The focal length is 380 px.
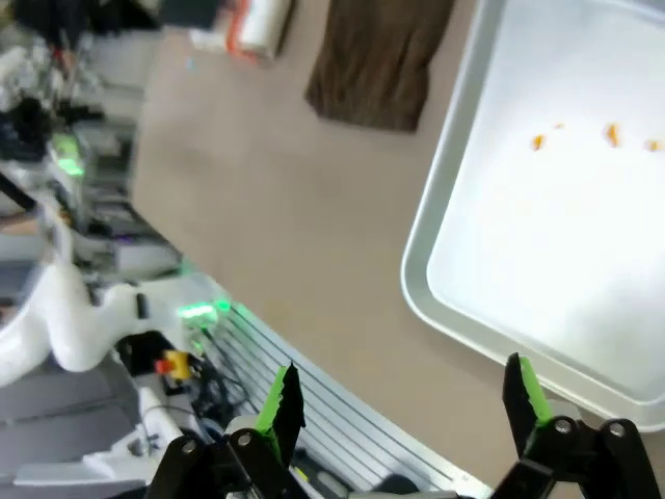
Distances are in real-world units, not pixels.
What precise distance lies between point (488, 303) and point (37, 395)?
3.75 meters

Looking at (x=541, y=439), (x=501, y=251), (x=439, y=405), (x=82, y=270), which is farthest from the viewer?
(x=82, y=270)

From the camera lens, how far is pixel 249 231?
535 mm

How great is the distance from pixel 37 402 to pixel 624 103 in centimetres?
387.7

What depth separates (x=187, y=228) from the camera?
2.165ft

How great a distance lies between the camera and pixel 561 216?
268 mm

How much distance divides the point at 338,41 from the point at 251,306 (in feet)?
1.23

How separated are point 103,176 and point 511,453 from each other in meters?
2.24

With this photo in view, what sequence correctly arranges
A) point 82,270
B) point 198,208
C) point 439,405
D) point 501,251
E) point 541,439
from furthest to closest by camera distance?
point 82,270 > point 198,208 > point 439,405 > point 501,251 > point 541,439

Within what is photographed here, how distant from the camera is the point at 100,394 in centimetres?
294.5

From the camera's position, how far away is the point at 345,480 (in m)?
0.63

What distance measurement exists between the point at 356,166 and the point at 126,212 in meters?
2.29

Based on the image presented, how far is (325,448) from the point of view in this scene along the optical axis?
0.66 m

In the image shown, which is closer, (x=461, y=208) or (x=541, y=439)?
(x=541, y=439)

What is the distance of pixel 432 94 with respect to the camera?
0.34 metres

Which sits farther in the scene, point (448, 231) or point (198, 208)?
point (198, 208)

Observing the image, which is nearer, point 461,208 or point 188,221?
point 461,208

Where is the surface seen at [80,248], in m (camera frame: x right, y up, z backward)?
(-1.525, 0.074, -2.016)

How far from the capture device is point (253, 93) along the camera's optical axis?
1.688 feet

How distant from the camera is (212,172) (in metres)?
0.59

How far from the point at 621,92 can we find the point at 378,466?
24.63 inches

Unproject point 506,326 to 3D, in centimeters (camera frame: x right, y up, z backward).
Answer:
(15.8, -5.8, -30.4)

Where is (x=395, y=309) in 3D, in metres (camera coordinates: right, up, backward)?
(0.071, -0.050, -0.382)
